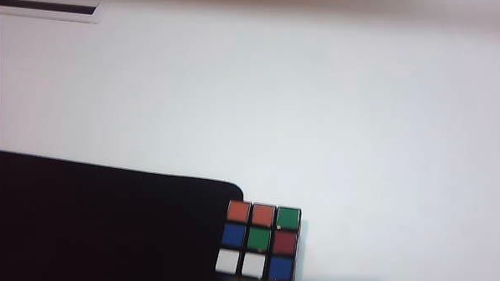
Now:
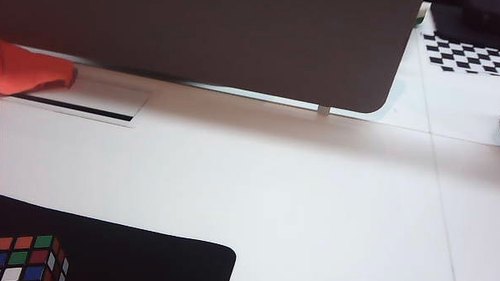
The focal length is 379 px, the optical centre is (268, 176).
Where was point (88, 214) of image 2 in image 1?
[53, 152]
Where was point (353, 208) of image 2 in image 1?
[400, 105]
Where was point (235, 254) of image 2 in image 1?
[240, 190]
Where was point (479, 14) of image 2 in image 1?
out of view
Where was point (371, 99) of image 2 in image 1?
out of view
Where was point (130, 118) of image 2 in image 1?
[92, 9]
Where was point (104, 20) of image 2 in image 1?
out of view
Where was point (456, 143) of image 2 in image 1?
out of view
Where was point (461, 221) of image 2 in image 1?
out of view
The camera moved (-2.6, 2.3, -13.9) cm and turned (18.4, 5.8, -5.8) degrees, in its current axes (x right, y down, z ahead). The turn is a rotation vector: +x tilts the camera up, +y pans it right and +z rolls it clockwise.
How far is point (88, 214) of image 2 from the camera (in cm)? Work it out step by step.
Match in image 1: (53, 152)
Lens distortion: small
With the camera's turn undone = (53, 152) rotated by (-18.4, -5.8, 5.8) degrees = (-10, 252)
Disparity in x = -10 − 88 = -98 px
Pixels from centre = -10 − 268 = -278 px
Depth = (focal length × move right − pixels from centre × move ahead) / disparity = (379 × (-2.6) − (-278) × (-13.9)) / (-98) = (-985.4 − 3864.2) / (-98) = -4849.6 / (-98) = 49.5 cm
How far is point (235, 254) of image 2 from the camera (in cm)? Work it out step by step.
Match in image 1: (240, 190)
Lens distortion: small
With the camera's turn undone = (240, 190) rotated by (-18.4, -5.8, 5.8) degrees = (190, 313)
Disparity in y = 313 − 254 = 59 px
Pixels from centre = 313 − 176 = 137 px
Depth = (focal length × move down − pixels from centre × move ahead) / disparity = (379 × 2.3 − 137 × (-13.9)) / 59 = (871.7 − (-1904.3)) / 59 = 2776 / 59 = 47.1 cm
